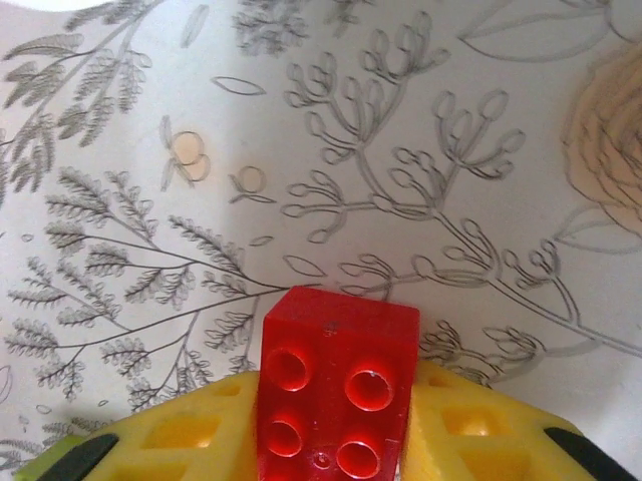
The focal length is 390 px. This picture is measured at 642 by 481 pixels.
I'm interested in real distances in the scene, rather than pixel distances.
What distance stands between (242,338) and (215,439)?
48 millimetres

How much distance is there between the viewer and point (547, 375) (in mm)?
88

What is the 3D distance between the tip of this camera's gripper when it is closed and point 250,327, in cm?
2.9

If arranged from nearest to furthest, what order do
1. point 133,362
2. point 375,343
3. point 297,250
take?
point 375,343 < point 297,250 < point 133,362

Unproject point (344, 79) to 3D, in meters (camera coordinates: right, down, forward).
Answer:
(0.005, -0.036, 0.088)

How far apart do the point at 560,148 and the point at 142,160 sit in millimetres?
102

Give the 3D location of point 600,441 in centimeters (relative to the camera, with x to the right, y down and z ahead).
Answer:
(6.3, 4.6, 8.8)

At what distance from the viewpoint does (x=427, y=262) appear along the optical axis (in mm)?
91

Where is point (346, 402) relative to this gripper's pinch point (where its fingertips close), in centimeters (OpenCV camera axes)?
(0.3, -0.2, -1.3)

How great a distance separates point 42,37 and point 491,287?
13.7 centimetres

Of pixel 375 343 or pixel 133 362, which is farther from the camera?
pixel 133 362

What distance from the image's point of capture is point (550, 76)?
77 millimetres

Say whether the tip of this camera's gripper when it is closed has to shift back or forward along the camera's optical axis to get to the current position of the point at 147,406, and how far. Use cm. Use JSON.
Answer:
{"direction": "forward", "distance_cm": 3.3}

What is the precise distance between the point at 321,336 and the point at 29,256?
0.109 m

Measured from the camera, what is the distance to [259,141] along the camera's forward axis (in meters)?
0.097

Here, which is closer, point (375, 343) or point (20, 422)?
point (375, 343)

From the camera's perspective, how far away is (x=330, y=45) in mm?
88

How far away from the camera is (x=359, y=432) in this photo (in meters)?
0.079

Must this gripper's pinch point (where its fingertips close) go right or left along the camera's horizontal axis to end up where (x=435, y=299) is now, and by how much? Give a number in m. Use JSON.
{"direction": "right", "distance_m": 0.025}

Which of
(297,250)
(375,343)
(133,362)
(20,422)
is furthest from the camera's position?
(20,422)

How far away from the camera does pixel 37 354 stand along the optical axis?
13.6cm

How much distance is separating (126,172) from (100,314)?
0.047 meters

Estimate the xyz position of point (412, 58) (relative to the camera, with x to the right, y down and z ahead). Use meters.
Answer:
(0.019, -0.039, 0.083)

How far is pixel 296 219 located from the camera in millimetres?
98

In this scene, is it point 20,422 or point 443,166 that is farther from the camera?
point 20,422

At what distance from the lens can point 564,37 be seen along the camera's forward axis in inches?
2.95

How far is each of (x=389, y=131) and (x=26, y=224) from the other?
4.68 inches
